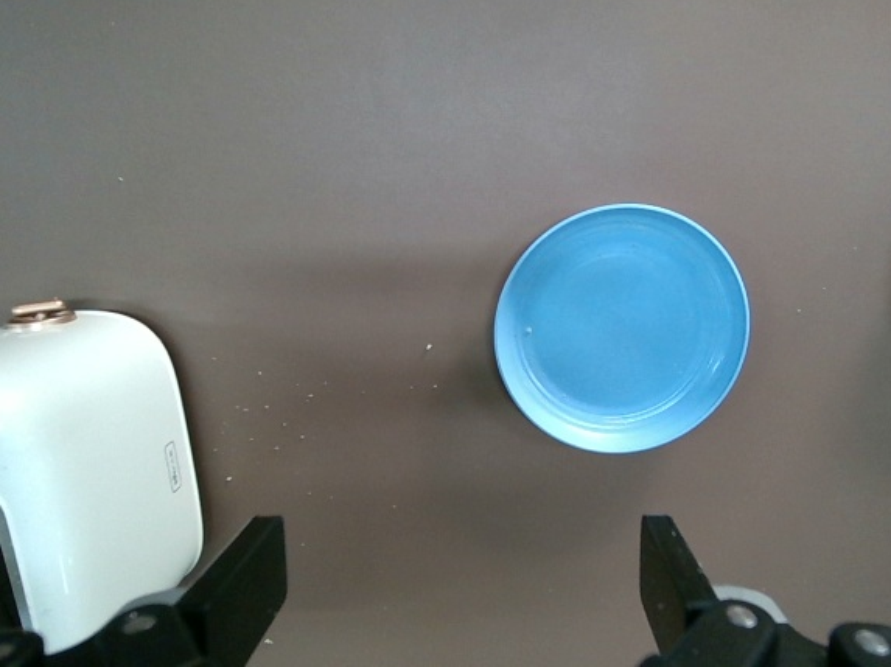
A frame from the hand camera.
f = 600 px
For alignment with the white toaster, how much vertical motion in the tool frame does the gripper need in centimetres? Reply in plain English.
Approximately 9.4cm down.
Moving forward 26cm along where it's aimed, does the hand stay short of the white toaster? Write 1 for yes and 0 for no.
0
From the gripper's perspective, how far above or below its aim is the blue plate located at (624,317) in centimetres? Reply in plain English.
About 2.0cm up.
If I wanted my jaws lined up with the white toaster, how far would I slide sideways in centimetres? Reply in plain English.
Around 23.2cm left.
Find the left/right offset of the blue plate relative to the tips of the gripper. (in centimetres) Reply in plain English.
10.7cm right, roughly.
